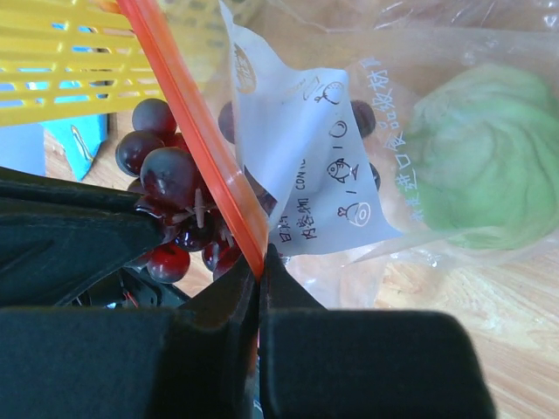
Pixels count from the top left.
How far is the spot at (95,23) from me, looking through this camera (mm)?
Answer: 206 mm
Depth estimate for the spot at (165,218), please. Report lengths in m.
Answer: 0.126 m
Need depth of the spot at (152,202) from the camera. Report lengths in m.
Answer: 0.126 m
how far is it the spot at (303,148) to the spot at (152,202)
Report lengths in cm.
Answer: 6.1 cm
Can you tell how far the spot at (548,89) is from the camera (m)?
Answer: 0.209 m
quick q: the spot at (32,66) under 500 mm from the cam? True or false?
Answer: true
